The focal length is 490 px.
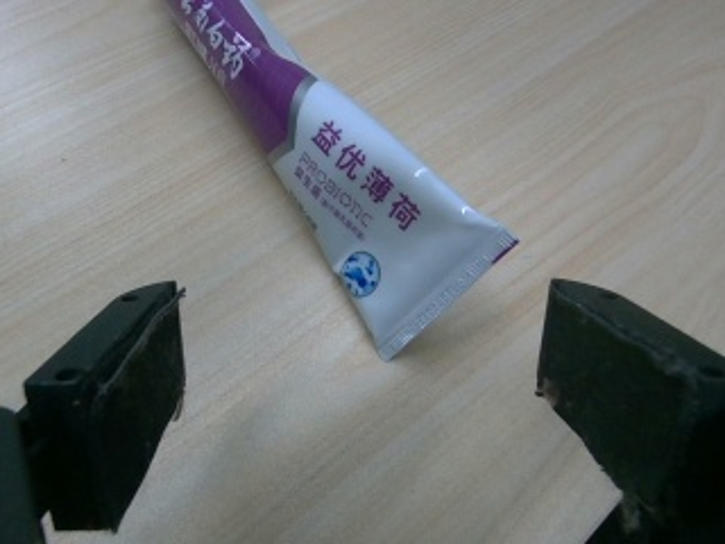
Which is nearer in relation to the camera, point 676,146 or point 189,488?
point 189,488

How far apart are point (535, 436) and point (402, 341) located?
0.135ft

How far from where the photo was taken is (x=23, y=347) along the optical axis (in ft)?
0.416

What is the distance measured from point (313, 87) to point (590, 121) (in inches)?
4.34

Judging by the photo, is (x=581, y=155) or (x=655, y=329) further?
(x=581, y=155)

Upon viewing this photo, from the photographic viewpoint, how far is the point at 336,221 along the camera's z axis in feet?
0.463

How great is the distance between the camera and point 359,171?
5.25 inches

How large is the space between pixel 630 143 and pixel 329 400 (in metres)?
0.145

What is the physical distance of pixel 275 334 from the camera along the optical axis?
0.446 ft

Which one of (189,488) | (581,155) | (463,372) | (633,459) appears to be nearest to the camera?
(633,459)

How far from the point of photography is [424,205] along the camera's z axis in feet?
0.406

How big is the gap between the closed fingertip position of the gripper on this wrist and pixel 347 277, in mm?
28

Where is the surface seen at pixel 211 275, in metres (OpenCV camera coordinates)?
(-0.045, 0.001, 0.144)

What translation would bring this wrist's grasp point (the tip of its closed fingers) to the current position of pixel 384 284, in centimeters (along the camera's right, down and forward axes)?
(0.5, -0.4, 2.0)

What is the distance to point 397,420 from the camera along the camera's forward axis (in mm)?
127

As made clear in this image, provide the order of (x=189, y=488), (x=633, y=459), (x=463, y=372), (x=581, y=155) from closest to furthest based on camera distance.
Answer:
1. (x=633, y=459)
2. (x=189, y=488)
3. (x=463, y=372)
4. (x=581, y=155)

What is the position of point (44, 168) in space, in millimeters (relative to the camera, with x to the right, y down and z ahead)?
(-108, -35, 159)

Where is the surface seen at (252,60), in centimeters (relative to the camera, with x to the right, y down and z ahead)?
(-3.5, -6.7, 15.3)

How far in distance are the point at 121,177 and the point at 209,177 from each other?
0.030 m

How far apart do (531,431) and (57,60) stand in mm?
216

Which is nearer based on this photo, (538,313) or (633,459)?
(633,459)

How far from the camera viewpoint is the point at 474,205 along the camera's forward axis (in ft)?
0.543

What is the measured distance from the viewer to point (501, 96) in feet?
0.638

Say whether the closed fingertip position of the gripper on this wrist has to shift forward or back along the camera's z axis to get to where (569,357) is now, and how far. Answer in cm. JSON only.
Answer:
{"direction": "back", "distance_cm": 2.5}

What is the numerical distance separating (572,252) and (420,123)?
70mm

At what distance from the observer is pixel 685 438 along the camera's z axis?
0.066 m

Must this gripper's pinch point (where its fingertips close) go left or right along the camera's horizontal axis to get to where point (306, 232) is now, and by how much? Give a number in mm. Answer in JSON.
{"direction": "left", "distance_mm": 18}
